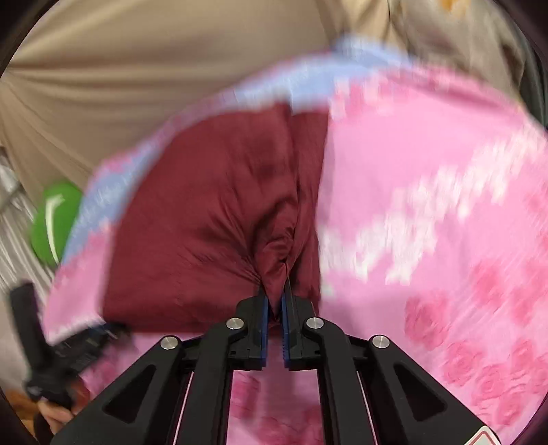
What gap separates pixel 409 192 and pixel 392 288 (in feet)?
0.34

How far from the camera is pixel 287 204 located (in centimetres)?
15.3

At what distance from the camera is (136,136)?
582mm

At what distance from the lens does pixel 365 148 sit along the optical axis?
0.23m

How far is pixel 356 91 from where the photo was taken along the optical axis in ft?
1.00

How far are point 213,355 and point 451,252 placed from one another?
17.2 centimetres

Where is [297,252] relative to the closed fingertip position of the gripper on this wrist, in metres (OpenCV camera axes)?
(0.016, -0.023, 0.005)

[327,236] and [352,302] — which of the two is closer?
[352,302]

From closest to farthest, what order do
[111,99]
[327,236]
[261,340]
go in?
[261,340]
[327,236]
[111,99]

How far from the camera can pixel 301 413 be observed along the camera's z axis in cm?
9.6

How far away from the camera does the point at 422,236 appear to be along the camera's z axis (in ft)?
0.47

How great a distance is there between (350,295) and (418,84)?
40.0 centimetres

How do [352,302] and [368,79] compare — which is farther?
[368,79]

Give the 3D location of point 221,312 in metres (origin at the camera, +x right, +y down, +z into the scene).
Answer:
(-0.033, 0.054, 0.134)

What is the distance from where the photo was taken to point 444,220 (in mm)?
141

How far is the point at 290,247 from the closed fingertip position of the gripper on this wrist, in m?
0.03

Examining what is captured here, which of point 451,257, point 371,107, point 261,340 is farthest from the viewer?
point 371,107

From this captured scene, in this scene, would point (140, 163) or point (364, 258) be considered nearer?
point (364, 258)

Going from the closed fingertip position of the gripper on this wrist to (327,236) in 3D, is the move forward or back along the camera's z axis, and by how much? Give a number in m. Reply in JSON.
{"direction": "forward", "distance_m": 0.050}

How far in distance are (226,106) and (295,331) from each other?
1.782 feet

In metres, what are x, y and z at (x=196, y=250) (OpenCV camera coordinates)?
(-0.057, 0.015, 0.157)

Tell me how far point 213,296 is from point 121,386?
0.10 metres

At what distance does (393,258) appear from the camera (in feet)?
0.47

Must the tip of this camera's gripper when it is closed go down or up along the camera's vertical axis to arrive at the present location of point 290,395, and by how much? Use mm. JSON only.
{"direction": "down", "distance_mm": 69}

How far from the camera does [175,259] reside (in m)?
0.16

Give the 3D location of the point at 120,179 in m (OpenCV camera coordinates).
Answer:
(-0.510, -0.173, 0.581)
